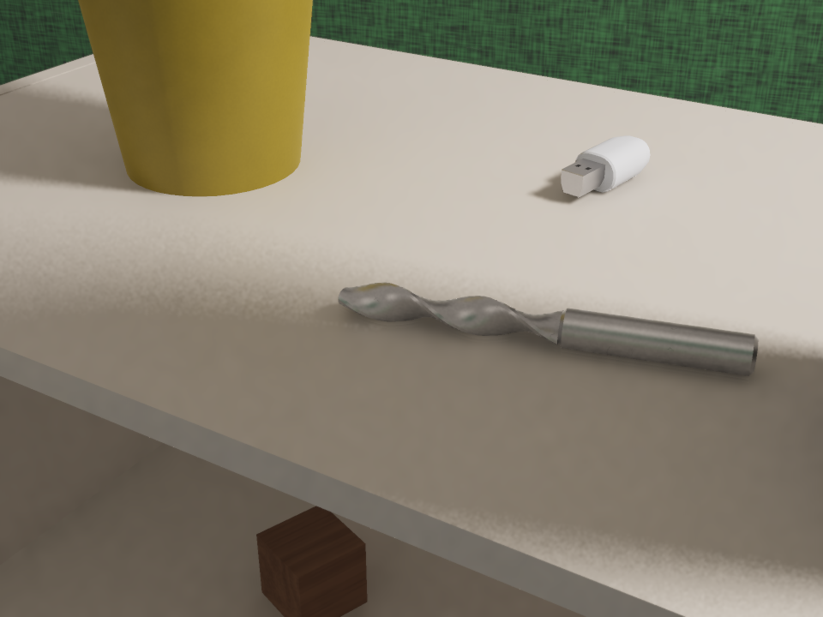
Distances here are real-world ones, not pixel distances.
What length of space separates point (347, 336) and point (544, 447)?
0.061 metres

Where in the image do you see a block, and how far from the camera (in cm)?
(313, 566), 43.2 cm

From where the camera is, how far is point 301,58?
12.97 inches

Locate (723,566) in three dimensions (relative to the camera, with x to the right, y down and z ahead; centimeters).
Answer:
(5.5, 4.5, 19.1)

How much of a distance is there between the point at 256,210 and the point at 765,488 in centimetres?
17.4

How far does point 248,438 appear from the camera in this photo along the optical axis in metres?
0.224

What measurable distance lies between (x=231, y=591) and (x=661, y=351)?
0.282 metres

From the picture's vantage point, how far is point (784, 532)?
0.650 ft

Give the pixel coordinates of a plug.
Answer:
[605,165]

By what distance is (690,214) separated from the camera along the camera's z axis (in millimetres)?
319

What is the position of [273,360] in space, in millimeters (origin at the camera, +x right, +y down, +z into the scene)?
(-32, 12, 250)

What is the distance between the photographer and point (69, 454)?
19.69 inches

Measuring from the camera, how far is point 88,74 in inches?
17.27

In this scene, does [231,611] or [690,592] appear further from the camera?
[231,611]

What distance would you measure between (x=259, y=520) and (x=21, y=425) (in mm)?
115

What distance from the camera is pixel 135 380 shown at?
243 millimetres

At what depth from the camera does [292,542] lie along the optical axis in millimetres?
445

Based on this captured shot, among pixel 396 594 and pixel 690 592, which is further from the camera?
pixel 396 594

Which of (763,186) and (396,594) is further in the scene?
(396,594)
